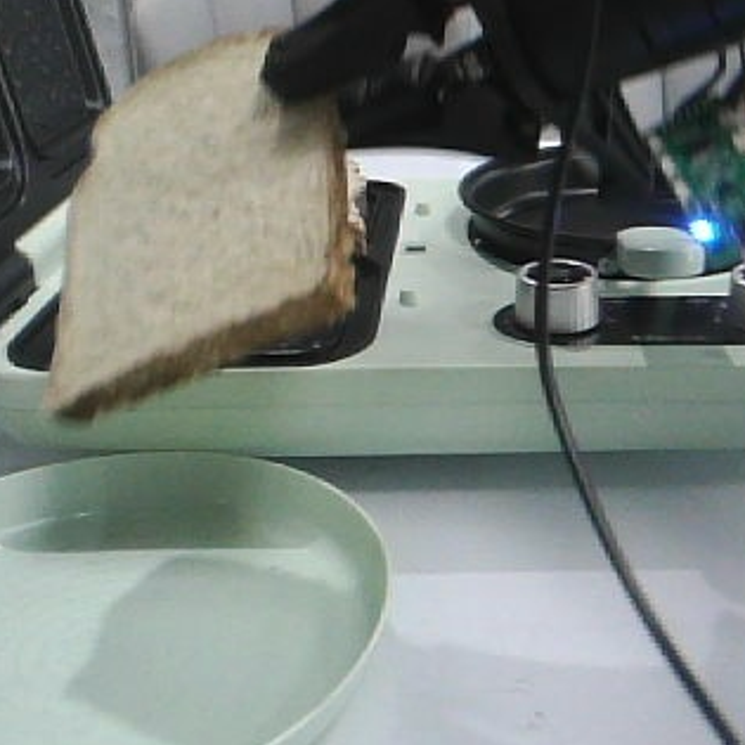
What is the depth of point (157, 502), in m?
0.434
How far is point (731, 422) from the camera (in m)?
0.430
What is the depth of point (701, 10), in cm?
29.5
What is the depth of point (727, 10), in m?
0.294
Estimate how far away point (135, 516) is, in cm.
43.2
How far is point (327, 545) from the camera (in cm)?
40.6
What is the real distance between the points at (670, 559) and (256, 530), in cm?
15.0
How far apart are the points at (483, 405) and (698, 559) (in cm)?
9.5
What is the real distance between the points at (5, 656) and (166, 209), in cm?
14.6
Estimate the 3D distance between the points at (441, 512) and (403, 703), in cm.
10.8
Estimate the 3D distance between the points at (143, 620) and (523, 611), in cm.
12.3
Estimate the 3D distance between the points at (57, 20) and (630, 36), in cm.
41.3
